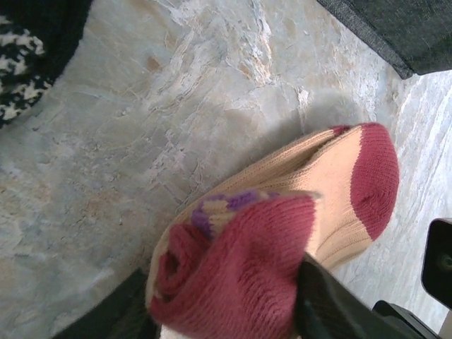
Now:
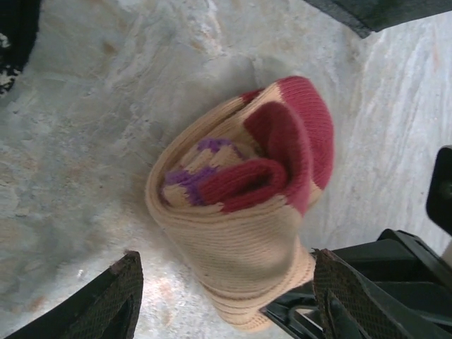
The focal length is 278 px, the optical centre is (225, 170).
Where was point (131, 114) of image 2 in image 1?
[165, 141]
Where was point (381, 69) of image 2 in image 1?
[415, 112]
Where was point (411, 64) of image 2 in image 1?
[442, 110]
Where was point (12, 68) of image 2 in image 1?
[42, 80]
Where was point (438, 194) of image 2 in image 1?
moved
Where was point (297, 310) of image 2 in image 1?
out of view
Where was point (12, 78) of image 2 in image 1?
[40, 92]
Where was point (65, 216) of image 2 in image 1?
[74, 257]
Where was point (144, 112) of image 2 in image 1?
[180, 140]
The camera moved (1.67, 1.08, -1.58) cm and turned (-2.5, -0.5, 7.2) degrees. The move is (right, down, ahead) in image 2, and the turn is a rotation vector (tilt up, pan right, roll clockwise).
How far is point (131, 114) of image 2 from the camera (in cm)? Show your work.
Match in image 1: (165, 141)
Lens distortion: small
With the camera's turn undone = (165, 141) rotated by (2.5, 0.5, -7.2) degrees = (163, 136)
Disparity in x = 163 - 131 = 32 px
Pixels from centre = 163 - 225 = -62 px
Depth = (focal length * move right - pixels from centre * move ahead) / disparity = (278 * 1.67 - (-62) * (-1.58)) / 32 = (464.26 - 97.96) / 32 = 366.3 / 32 = 11.4 cm
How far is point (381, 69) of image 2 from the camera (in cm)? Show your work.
Match in image 1: (415, 112)
Lens distortion: small
With the camera's turn undone = (415, 112) rotated by (2.5, 0.5, -7.2) degrees = (411, 75)
Disparity in x = 411 - 381 = 30 px
Pixels from centre = 411 - 225 = 186 px
Depth = (focal length * move right - pixels from centre * move ahead) / disparity = (278 * 1.67 - 186 * (-1.58)) / 30 = (464.26 - (-293.88)) / 30 = 758.14 / 30 = 25.3 cm
